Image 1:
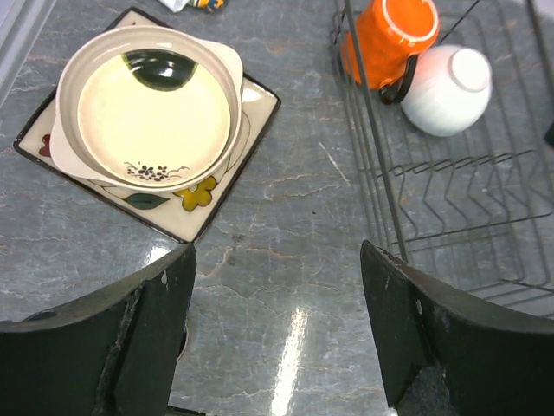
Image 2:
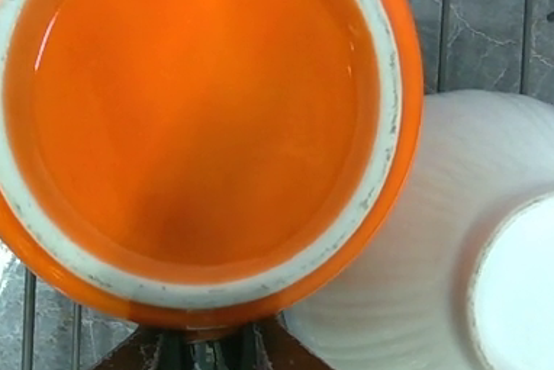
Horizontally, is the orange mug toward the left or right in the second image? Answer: left
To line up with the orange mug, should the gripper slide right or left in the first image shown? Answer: right
